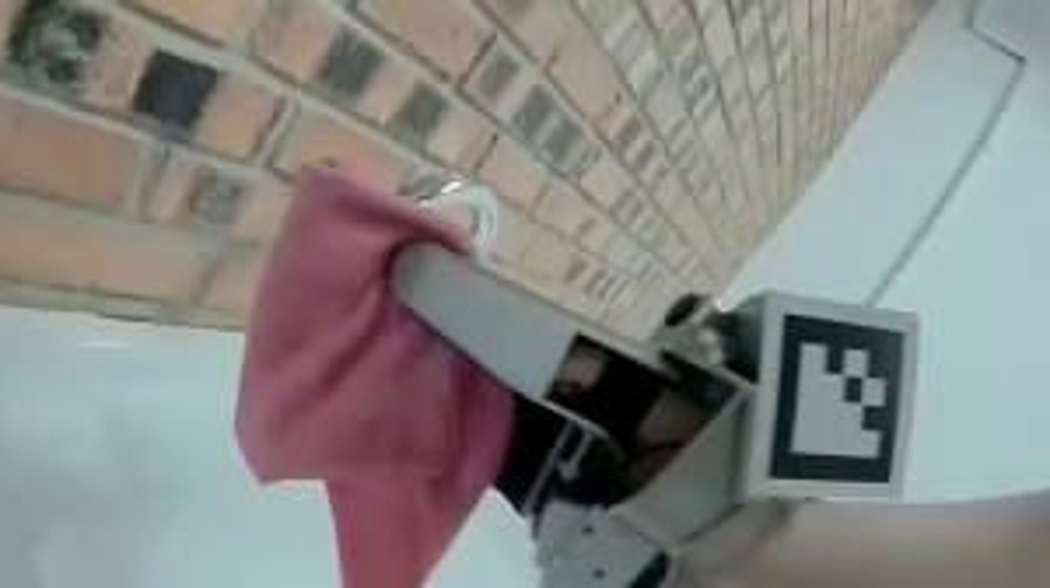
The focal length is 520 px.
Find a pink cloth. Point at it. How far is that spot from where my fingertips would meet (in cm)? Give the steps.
Where the fingertips would meet: pixel (524, 570), depth: about 11.0 cm
Pink cloth: pixel (362, 400), depth: about 19.5 cm
Ahead = object depth - fingertip depth = 19.5 - 11.0 = 8.5 cm
Right of the fingertips: about -5.6 cm
Down from the fingertips: about -2.6 cm
Total distance = sqrt(ahead^2 + right^2 + down^2) = sqrt(8.5^2 + (-5.6)^2 + (-2.6)^2) = 10.5 cm
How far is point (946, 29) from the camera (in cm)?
126.3
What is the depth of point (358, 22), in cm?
31.8
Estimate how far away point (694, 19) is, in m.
0.549
